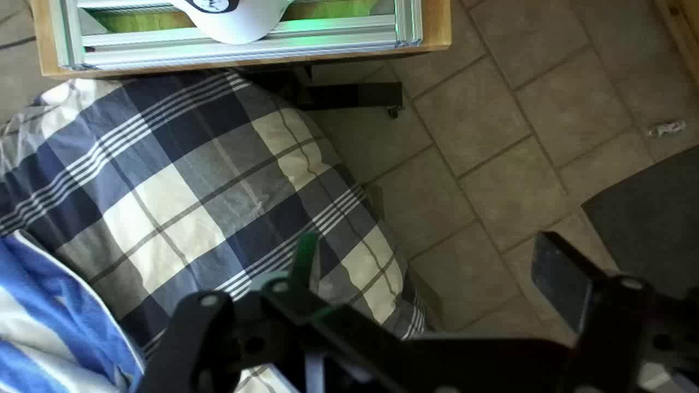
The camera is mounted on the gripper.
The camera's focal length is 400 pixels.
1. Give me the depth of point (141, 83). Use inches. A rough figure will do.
Around 26 in.
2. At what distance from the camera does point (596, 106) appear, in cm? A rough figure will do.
Depth: 135 cm.
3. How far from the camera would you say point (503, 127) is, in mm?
Around 1356 mm.
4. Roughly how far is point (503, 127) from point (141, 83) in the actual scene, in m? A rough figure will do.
Close to 1.10 m.
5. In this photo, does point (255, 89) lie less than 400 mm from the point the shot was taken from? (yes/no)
no
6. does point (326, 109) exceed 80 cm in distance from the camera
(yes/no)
yes
